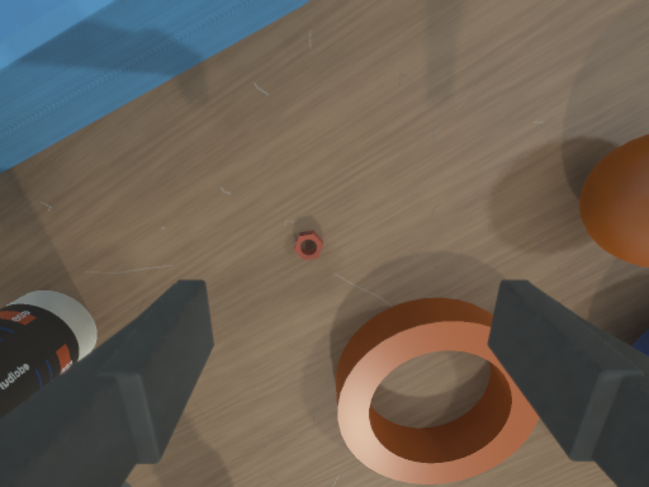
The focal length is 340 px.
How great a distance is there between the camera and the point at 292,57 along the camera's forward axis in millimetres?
147

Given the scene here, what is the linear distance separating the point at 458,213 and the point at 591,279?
85 millimetres

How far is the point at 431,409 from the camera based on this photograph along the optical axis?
21.0 centimetres

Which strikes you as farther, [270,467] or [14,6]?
[270,467]

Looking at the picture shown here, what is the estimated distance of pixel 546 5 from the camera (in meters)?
0.14

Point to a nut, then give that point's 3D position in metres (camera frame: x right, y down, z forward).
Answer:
[311,253], at (-0.007, 0.005, 0.172)

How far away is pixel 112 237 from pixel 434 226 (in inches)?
6.44

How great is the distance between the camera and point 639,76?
15.1cm

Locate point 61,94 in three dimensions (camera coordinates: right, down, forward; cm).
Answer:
(-8.8, -5.0, 11.3)

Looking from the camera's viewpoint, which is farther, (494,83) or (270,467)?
(270,467)

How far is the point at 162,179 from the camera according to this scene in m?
0.16

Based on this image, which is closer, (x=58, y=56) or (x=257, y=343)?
(x=58, y=56)

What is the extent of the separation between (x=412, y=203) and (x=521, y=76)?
7.2 centimetres

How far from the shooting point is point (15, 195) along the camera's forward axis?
0.16 metres

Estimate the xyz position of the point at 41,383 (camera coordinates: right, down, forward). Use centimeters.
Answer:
(-12.7, 6.3, 15.1)

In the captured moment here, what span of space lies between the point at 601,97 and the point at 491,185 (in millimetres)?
59

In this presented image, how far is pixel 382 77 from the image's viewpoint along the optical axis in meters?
0.15

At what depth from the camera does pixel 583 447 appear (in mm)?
75
